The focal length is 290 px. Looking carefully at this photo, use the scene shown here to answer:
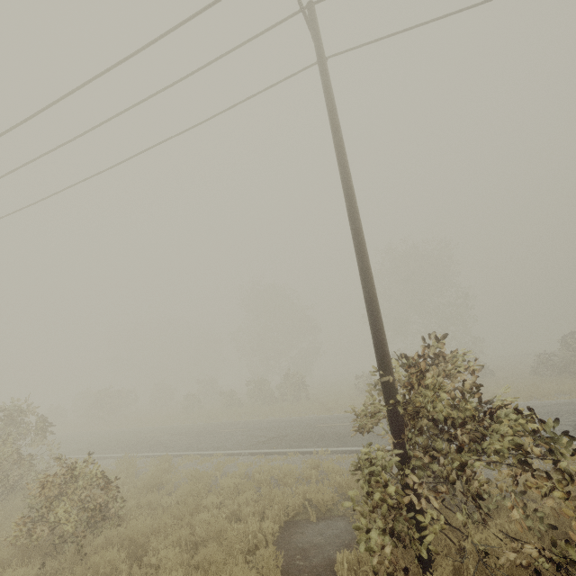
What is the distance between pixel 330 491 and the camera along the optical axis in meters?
7.73

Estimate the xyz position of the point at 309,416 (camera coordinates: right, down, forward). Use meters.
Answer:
(1.37, 8.31, 18.67)

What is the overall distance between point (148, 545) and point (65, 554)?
5.21 ft

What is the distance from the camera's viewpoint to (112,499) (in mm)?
7023

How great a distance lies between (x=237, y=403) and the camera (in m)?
27.1

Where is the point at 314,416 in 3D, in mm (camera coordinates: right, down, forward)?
(1693, 8176, 18359)

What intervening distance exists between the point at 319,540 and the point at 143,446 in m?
12.9

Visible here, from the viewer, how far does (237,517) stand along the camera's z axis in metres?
7.48

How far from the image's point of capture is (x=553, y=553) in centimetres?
407

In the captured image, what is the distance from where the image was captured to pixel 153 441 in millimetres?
16328

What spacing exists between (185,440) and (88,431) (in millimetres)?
14744

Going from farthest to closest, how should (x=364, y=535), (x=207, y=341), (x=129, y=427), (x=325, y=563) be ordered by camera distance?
(x=207, y=341) > (x=129, y=427) > (x=325, y=563) > (x=364, y=535)

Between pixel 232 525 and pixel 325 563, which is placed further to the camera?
pixel 232 525

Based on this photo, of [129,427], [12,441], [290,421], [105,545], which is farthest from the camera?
[129,427]

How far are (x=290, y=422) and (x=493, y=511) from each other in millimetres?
12115

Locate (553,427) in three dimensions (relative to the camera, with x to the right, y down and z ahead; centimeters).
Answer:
(376, 198, 407)

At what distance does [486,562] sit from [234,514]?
18.6 feet

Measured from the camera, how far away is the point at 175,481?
10203 millimetres

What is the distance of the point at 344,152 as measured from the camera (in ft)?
20.6

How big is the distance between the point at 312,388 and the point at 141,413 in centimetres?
2019

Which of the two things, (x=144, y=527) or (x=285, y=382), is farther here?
(x=285, y=382)

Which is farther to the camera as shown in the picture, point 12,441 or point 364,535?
point 12,441

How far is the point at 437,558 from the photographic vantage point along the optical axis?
4484 millimetres
